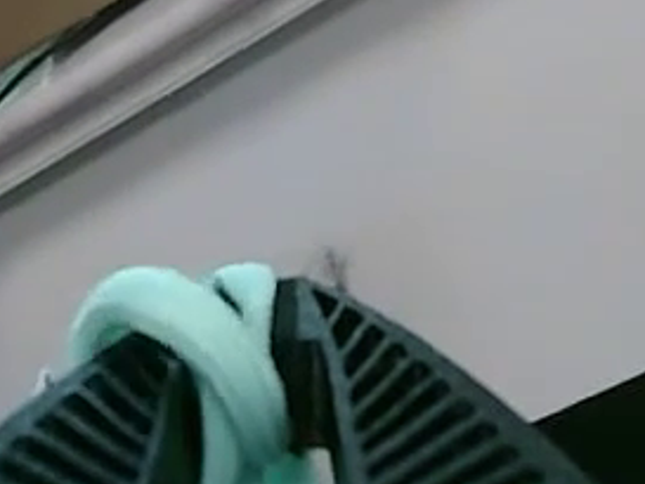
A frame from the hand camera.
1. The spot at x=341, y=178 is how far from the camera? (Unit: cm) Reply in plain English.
44.6 centimetres or so.
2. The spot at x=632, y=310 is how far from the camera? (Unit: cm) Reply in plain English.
48.0 centimetres or so.
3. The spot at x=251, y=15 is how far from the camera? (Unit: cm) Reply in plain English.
40.7 centimetres or so.
